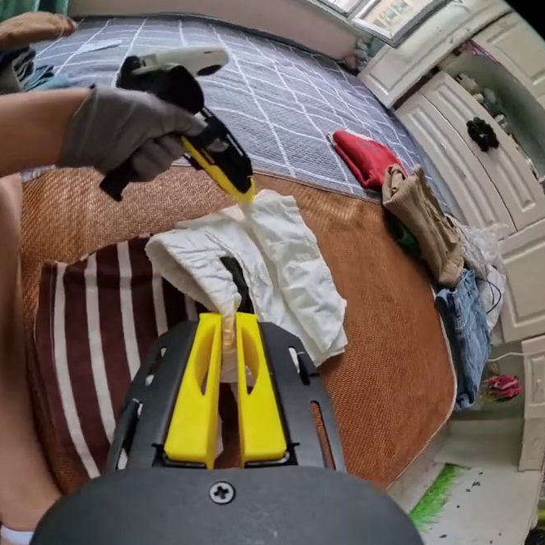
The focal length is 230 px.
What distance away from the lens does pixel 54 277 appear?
186mm

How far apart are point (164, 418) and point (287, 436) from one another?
3.9 centimetres

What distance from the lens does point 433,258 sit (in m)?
0.583

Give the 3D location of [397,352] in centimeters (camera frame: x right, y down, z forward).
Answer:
(26.7, 15.4, 42.7)

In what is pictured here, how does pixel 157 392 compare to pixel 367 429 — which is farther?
pixel 367 429

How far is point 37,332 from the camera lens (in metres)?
0.156

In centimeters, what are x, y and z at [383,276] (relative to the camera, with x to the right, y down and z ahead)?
(25.1, 0.0, 49.5)

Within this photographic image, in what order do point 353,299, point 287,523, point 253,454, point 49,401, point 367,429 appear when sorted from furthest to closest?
1. point 353,299
2. point 367,429
3. point 49,401
4. point 253,454
5. point 287,523

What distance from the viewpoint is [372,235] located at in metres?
0.533

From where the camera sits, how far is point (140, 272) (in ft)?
0.773

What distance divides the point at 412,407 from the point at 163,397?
53.5 centimetres

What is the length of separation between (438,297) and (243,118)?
68.1 centimetres

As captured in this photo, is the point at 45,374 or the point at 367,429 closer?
the point at 45,374

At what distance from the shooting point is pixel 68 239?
21.3 cm

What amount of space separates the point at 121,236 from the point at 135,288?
0.251ft

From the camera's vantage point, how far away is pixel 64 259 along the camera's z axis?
0.665ft

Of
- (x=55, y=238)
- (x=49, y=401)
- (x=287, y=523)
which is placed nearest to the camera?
(x=287, y=523)

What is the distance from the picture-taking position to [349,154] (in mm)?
617

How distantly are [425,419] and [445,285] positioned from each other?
1.262 feet

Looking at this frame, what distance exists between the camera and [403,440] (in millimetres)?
349

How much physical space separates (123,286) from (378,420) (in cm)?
45.1

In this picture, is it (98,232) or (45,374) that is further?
(98,232)

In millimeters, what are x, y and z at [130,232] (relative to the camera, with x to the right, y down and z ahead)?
(-177, -57, 258)
